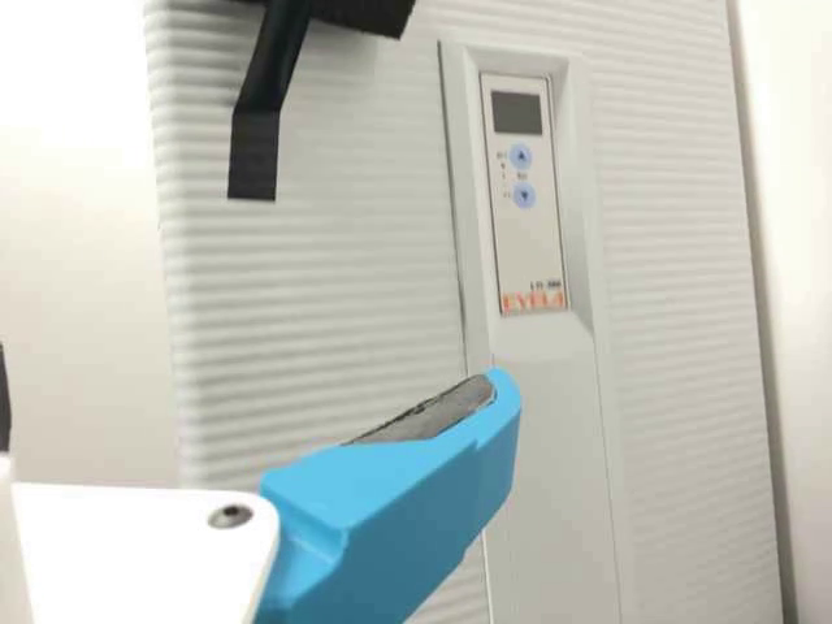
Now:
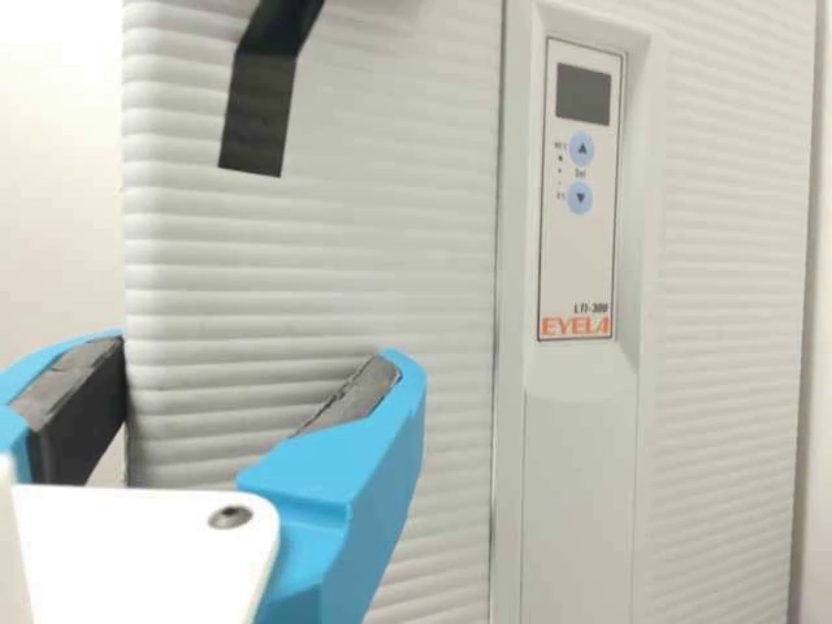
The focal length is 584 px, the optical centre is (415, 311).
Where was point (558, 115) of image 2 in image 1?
[496, 131]
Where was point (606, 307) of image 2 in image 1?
[559, 283]
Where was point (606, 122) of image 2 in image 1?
[539, 133]
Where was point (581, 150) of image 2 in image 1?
[520, 157]
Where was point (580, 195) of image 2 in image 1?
[524, 193]
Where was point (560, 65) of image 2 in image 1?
[493, 92]
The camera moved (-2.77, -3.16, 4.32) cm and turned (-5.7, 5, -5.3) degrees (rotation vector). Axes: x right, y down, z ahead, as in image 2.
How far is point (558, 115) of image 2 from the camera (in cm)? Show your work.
Same point in image 1: (496, 131)
Lens distortion: small
Without the rotation = (496, 131) rotated by (5.7, -5, 5.3) degrees = (466, 74)
Disparity in x = 466 − 558 = -92 px
Pixels from centre = 466 − 415 = 51 px
Depth = (focal length × move right − pixels from centre × move ahead) ÷ disparity = (584 × (-2.77) − 51 × 4.32) ÷ (-92) = (-1617.68 − 220.32) ÷ (-92) = -1838 ÷ (-92) = 20.0 cm
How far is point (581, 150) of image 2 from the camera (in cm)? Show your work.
Same point in image 1: (520, 157)
Lens distortion: small
Without the rotation = (520, 157) rotated by (5.7, -5, 5.3) degrees = (487, 104)
Disparity in x = 487 − 581 = -94 px
Pixels from centre = 487 − 415 = 72 px
Depth = (focal length × move right − pixels from centre × move ahead) ÷ disparity = (584 × (-2.77) − 72 × 4.32) ÷ (-94) = (-1617.68 − 311.04) ÷ (-94) = -1928.72 ÷ (-94) = 20.5 cm
